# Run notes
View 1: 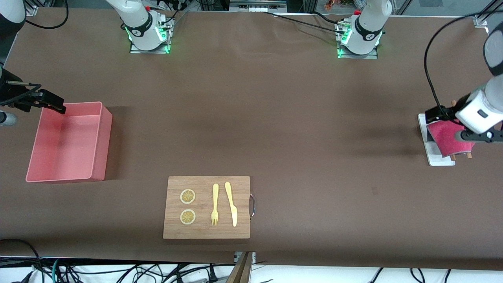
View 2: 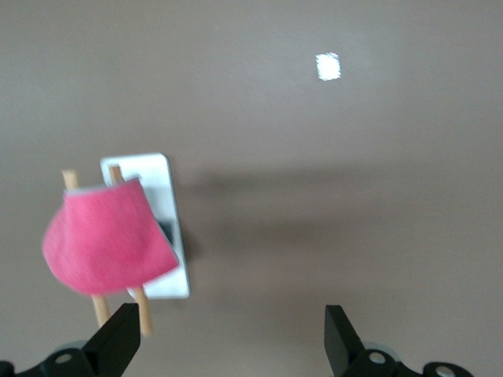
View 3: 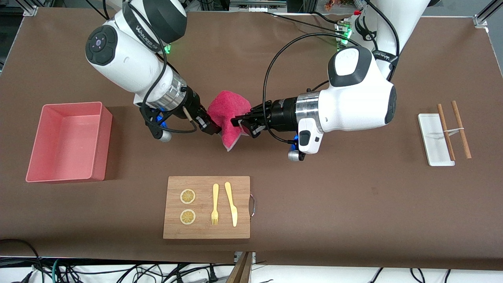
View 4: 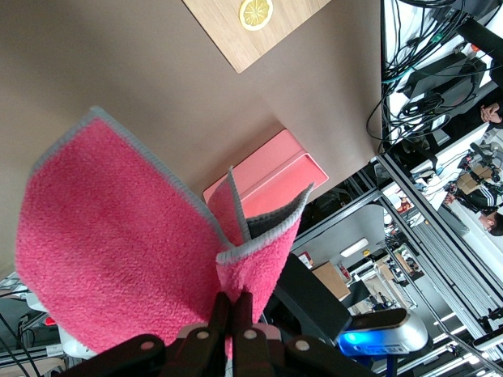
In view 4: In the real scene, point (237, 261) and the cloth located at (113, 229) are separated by 7.9cm, point to point.
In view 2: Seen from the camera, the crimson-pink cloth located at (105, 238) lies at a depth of 37.2cm.
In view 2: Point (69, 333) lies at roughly 58.6cm from the camera.
